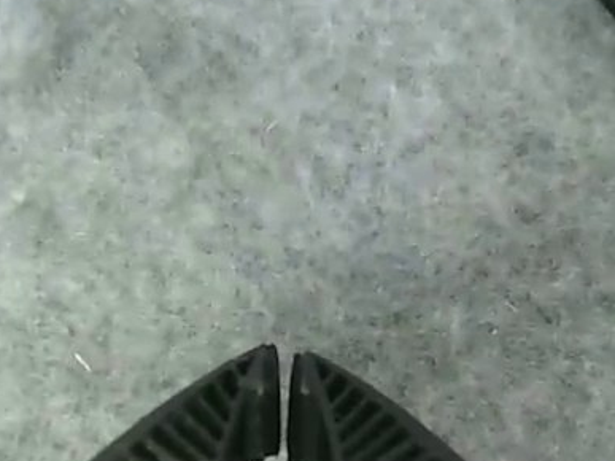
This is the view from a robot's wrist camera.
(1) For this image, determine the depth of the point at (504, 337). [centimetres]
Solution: 15.6
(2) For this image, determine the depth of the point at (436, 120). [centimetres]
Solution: 15.8
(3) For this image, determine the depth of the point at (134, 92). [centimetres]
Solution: 15.1
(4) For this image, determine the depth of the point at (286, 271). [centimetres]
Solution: 15.2
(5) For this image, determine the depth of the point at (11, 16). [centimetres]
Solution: 14.9
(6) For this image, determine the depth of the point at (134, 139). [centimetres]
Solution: 15.0
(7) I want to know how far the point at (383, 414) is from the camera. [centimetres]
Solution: 11.1
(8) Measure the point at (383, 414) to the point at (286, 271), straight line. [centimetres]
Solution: 4.9
